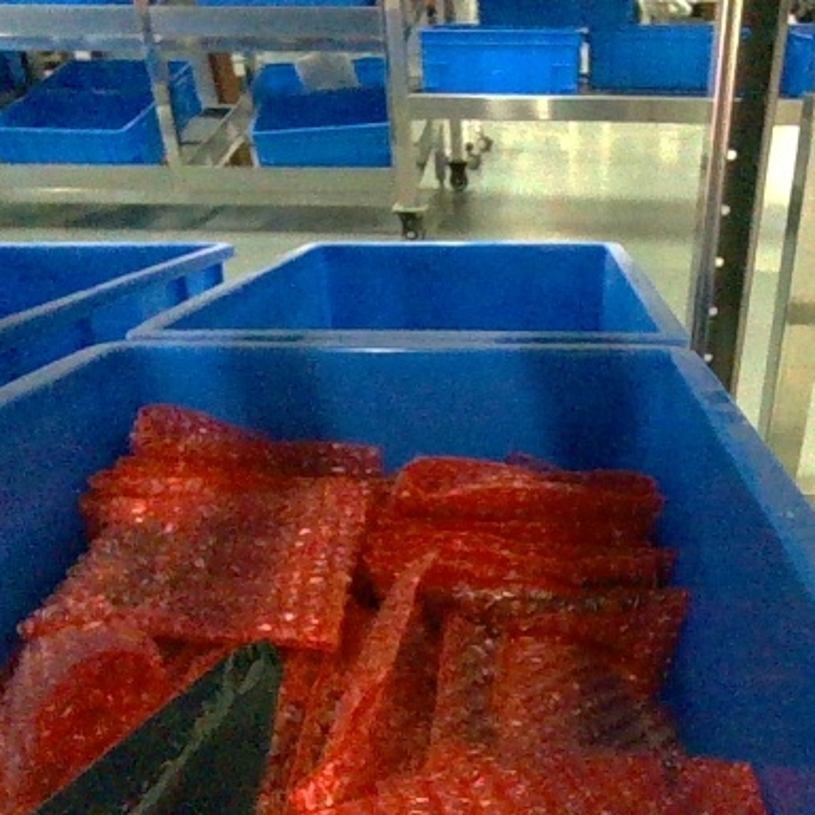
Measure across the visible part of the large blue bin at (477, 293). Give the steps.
True size ≈ 34.9 cm
Endpoints: (206, 293), (659, 293)
Apparent size = 659 - 206 = 453 px
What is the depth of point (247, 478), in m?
0.452
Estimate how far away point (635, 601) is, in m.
0.404
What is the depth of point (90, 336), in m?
0.663
